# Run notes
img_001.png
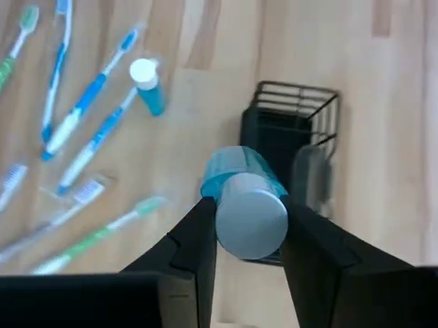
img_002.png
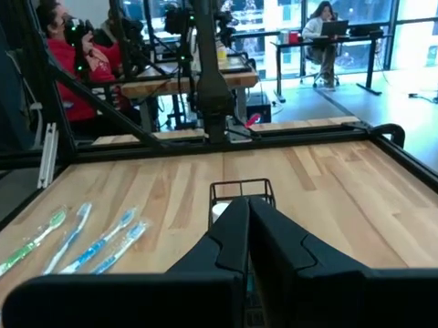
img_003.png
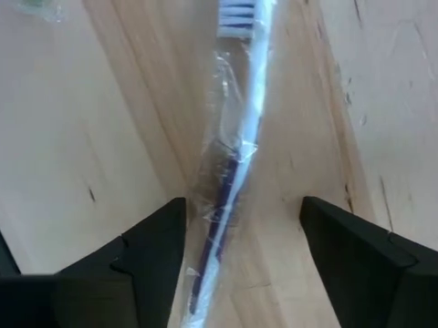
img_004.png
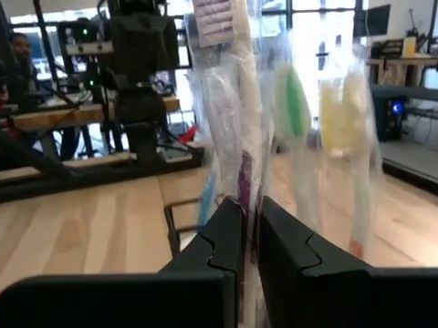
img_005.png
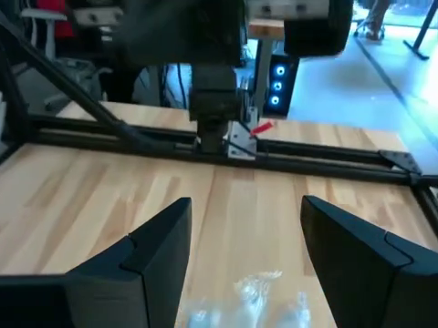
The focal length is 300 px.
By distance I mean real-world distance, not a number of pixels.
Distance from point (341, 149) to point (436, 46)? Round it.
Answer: Approximately 155in
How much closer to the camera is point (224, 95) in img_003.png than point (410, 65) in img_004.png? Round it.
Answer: 119in
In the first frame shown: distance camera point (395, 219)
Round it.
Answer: Approximately 14in
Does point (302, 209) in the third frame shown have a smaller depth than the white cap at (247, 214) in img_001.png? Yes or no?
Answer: No
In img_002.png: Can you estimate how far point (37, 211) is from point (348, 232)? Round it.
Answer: Approximately 21in
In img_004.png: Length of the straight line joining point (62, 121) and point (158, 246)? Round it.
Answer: Approximately 50in
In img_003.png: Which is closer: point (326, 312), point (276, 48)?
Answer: Point (276, 48)
